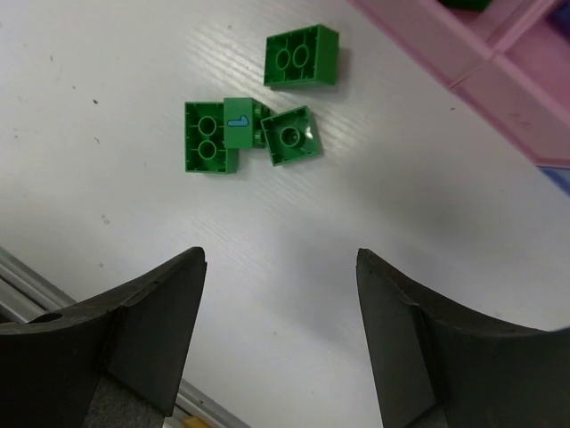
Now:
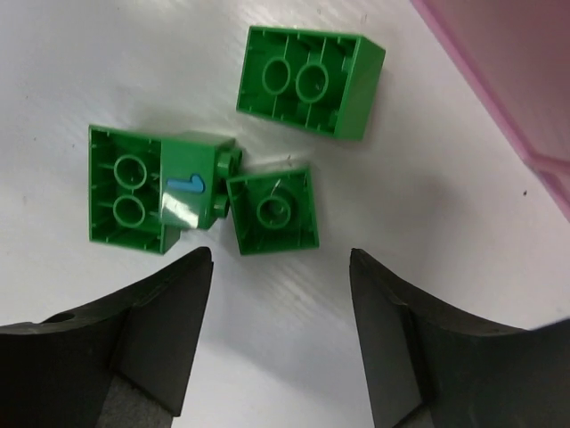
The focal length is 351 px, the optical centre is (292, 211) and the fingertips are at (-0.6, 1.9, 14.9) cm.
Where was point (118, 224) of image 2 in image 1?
[201, 158]
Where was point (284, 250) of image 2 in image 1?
[298, 157]
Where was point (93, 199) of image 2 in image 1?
[187, 145]
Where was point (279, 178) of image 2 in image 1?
[290, 114]
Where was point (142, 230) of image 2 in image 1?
[215, 160]
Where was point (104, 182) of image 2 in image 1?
[193, 136]
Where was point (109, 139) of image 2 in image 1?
[195, 109]
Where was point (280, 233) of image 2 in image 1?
[295, 147]
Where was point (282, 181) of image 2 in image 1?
[292, 116]
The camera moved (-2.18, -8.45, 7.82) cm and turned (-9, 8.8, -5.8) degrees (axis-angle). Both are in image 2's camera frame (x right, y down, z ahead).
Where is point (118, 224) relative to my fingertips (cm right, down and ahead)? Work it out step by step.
In image 1: (201, 158)
Lens distortion: small
With the camera's turn undone = (201, 158) rotated by (9, -8.8, 5.8) degrees = (145, 82)
Disparity in y = 82 − 224 = -142 px
Pixels from centre = 82 − 211 = -129 px
Depth = (focal length × move down − pixels from centre × move ahead) ÷ disparity = (351 × (-8.45) − (-129) × 7.82) ÷ (-142) = (-2965.95 − (-1008.78)) ÷ (-142) = -1957.17 ÷ (-142) = 13.8 cm
Right of the camera = (x − centre x) × depth ÷ focal length = (118 − 292) × 13.8 ÷ 351 = -6.8 cm
Down from the camera = (y − centre y) × depth ÷ focal length = (224 − 211) × 13.8 ÷ 351 = 0.5 cm
From the fingertips = (right, down, depth) − fingertips = (-6.8, 0.5, 13.8) − (-0.6, 1.9, 14.9) = (-6.2, -1.4, -1.1) cm
Between the fingers? no
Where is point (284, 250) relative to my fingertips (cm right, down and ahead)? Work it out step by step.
In image 1: (298, 157)
Lens distortion: small
With the camera's turn undone = (298, 157) rotated by (9, -8.8, 5.8) degrees = (252, 96)
Disparity in y = 96 − 250 = -154 px
Pixels from centre = 96 − 211 = -115 px
Depth = (focal length × move down − pixels from centre × move ahead) ÷ disparity = (351 × (-8.45) − (-115) × 7.82) ÷ (-154) = (-2965.95 − (-899.3)) ÷ (-154) = -2066.65 ÷ (-154) = 13.4 cm
Right of the camera = (x − centre x) × depth ÷ focal length = (284 − 292) × 13.4 ÷ 351 = -0.3 cm
Down from the camera = (y − centre y) × depth ÷ focal length = (250 − 211) × 13.4 ÷ 351 = 1.5 cm
From the fingertips = (right, down, depth) − fingertips = (-0.3, 1.5, 13.4) − (-0.6, 1.9, 14.9) = (0.3, -0.4, -1.5) cm
Between the fingers? maybe
